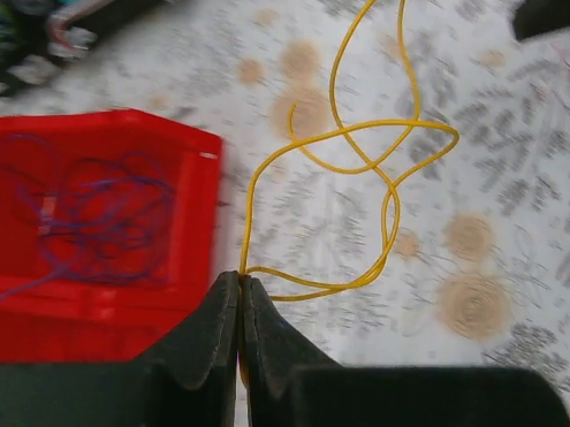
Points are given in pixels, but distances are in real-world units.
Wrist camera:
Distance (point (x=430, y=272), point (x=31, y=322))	303 millimeters.
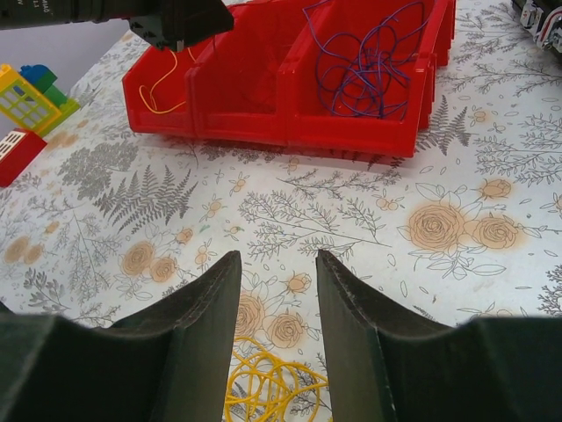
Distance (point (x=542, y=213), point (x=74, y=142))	619 millimeters.
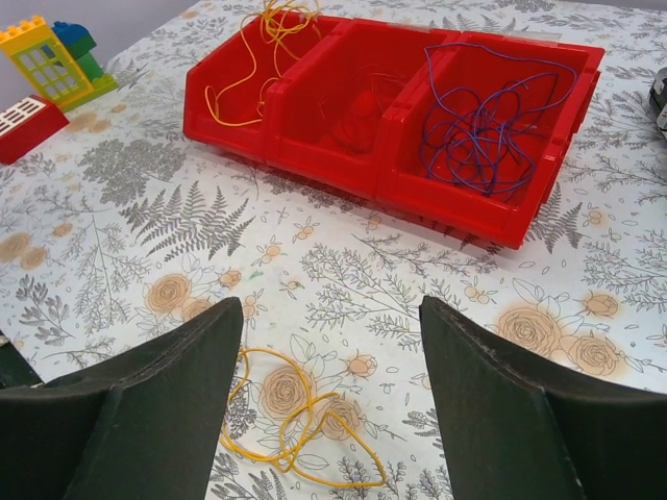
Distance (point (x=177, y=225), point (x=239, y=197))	66 millimeters.
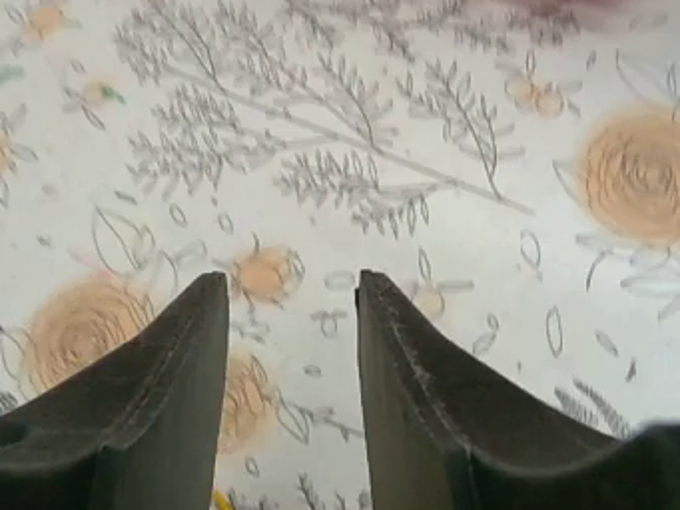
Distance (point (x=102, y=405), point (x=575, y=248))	170 millimeters.
